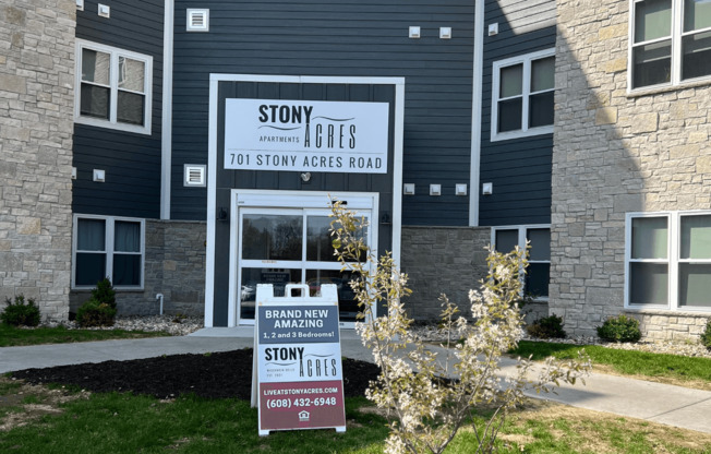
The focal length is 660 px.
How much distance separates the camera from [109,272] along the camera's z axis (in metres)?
14.3

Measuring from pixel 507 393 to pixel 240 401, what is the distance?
3.45 m

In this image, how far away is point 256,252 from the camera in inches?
485

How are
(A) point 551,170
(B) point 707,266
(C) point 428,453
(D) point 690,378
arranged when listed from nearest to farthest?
1. (C) point 428,453
2. (D) point 690,378
3. (B) point 707,266
4. (A) point 551,170

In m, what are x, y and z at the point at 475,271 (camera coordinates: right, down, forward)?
(2.68, 0.98, 14.61)

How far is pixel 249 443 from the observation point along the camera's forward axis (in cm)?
531

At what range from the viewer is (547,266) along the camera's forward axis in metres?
13.5

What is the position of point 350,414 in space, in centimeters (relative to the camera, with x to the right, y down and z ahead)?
(-5, 174, 611)

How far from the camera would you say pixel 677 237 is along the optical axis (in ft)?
33.8

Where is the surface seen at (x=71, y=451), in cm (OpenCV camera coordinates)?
(-217, 171, 501)

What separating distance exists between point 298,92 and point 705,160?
698 cm

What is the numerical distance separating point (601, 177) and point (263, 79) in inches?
248

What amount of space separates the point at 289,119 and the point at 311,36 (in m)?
3.67

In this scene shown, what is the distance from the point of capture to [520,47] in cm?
1402

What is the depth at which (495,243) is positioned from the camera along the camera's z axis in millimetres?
14492

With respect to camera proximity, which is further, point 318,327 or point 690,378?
point 690,378

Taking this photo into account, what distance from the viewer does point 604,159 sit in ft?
36.8

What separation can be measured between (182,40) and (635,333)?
11.4 metres

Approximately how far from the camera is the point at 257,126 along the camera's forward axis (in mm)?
12242

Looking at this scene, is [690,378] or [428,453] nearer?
[428,453]

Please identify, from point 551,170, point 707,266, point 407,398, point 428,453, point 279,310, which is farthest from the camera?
point 551,170

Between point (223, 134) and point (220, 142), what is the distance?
0.15 m

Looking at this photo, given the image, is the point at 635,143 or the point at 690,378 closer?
the point at 690,378
